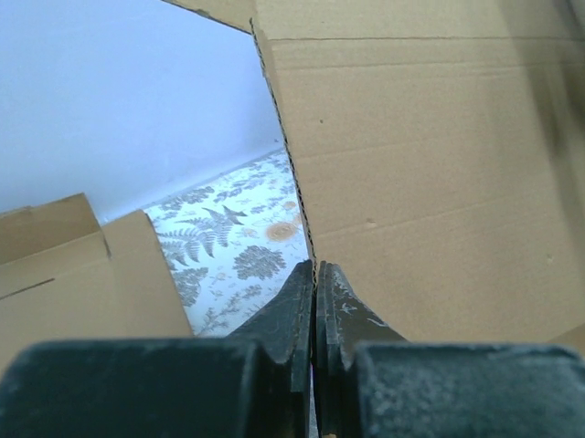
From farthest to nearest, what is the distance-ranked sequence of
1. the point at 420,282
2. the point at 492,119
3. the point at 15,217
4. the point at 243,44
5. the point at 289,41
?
the point at 243,44 > the point at 15,217 > the point at 492,119 > the point at 420,282 > the point at 289,41

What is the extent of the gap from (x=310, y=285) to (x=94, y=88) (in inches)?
19.66

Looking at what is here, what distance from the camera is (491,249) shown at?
0.669 ft

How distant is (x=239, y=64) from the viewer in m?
0.606

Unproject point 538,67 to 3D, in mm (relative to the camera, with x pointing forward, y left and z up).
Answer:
(223, -148, 92)

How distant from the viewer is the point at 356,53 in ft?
0.589

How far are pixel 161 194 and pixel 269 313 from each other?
1.812ft

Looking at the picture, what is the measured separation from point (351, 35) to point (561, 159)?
154 millimetres

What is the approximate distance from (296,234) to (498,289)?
1.014 ft

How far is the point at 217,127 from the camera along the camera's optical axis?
63.0 centimetres

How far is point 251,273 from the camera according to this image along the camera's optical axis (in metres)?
0.449

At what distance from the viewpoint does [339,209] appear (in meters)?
0.172

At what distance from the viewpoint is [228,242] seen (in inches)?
19.64

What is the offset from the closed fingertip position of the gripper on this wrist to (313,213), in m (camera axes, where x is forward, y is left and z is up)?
(0.019, 0.001, 0.023)

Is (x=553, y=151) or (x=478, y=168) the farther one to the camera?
(x=553, y=151)

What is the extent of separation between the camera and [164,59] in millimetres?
539

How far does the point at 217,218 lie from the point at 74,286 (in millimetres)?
182

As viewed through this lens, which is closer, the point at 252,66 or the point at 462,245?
the point at 462,245

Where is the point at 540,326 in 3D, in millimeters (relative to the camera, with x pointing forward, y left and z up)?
(217, -146, -63)

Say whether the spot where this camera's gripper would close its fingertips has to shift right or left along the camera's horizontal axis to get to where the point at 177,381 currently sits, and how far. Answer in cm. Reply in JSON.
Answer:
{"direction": "left", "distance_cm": 2.0}

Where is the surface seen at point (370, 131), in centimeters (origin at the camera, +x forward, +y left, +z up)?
(18.0, -3.6, 4.0)

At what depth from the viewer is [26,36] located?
44.8 cm

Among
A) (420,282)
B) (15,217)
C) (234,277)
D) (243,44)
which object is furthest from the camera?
(243,44)

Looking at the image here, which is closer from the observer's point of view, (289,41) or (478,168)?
(289,41)

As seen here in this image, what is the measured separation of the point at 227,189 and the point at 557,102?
45.6cm

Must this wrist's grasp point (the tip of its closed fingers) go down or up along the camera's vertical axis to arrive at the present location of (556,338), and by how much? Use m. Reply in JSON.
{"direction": "down", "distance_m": 0.053}

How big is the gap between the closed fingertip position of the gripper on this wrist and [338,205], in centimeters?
3.6
